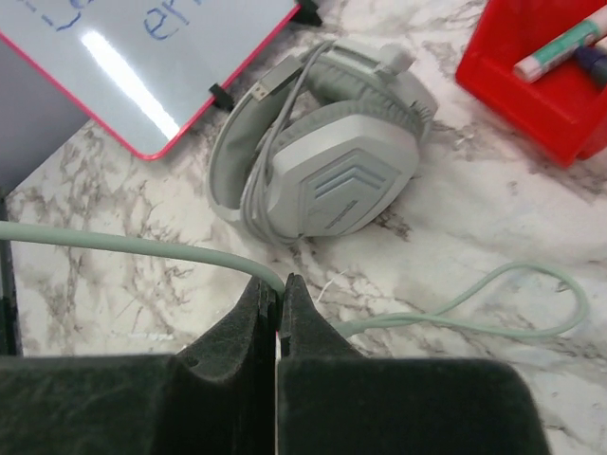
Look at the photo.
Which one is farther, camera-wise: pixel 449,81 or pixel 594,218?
pixel 449,81
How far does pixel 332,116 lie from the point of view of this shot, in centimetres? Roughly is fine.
roughly 27 cm
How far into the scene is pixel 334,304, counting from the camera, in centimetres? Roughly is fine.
roughly 31 cm
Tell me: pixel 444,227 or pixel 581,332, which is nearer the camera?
pixel 581,332
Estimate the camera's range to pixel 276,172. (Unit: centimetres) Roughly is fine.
roughly 29 cm
